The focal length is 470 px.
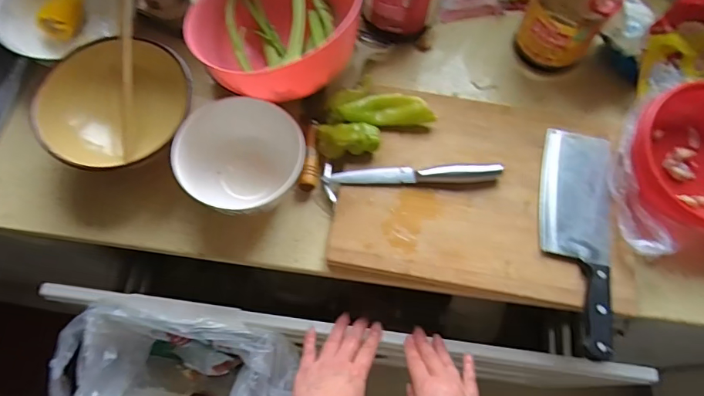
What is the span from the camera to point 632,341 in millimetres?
1077

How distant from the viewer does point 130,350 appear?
601mm

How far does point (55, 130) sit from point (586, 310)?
0.628 meters

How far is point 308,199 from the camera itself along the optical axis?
58.3 cm

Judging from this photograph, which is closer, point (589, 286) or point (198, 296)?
point (589, 286)

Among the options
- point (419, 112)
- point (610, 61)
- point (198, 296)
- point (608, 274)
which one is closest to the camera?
point (608, 274)

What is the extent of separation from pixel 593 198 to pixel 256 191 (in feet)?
1.319

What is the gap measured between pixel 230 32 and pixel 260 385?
0.434 meters

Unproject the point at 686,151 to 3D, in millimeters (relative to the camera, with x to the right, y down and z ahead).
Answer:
(388, -54, 549)

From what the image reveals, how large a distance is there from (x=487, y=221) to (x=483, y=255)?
0.137ft

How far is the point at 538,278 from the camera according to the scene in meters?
0.533

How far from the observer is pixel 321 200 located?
1.892 feet

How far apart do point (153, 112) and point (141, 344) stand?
310 mm

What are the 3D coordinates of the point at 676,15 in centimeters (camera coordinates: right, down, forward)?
(38.7, -21.8, 56.7)

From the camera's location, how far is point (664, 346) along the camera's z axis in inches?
39.58

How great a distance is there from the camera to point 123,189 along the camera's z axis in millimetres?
550

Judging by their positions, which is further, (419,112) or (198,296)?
(198,296)

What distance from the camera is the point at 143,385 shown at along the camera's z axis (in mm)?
658

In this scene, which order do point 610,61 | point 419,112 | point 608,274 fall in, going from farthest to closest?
point 610,61 → point 419,112 → point 608,274

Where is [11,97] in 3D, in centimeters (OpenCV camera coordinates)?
(-45.3, -13.3, 61.4)

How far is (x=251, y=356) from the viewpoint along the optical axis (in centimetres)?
55.5

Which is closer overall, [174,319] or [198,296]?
[174,319]

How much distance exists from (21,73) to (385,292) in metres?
0.648
